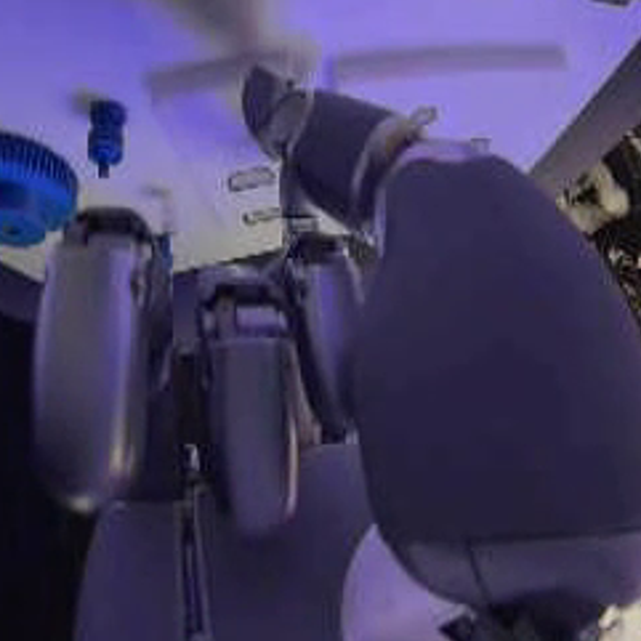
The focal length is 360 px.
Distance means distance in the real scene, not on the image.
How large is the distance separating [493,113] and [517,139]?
4.5cm

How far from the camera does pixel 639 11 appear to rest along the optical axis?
0.314 feet

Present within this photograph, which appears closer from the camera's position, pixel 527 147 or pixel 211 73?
pixel 211 73

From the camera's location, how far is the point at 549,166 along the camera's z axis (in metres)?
0.24

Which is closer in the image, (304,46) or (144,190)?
(304,46)

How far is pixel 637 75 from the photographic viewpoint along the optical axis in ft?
0.46

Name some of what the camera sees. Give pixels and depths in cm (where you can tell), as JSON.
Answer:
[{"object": "small blue peg", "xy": [107, 126], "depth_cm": 11.1}, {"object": "gear", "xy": [9, 187]}]

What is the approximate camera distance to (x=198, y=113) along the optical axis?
0.12 meters

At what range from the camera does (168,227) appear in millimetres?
206

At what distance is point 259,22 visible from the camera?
0.314ft

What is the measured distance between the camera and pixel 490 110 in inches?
5.74

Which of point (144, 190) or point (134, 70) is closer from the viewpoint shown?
point (134, 70)

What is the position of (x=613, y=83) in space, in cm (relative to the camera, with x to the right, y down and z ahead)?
(17.6, -10.8, 14.7)

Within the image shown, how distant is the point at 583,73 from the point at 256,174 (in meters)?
0.18

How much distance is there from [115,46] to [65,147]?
55 mm

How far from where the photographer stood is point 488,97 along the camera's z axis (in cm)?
13.7

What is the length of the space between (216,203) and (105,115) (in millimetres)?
76

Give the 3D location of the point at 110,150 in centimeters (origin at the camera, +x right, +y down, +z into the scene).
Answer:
(-7.7, -4.5, 11.2)
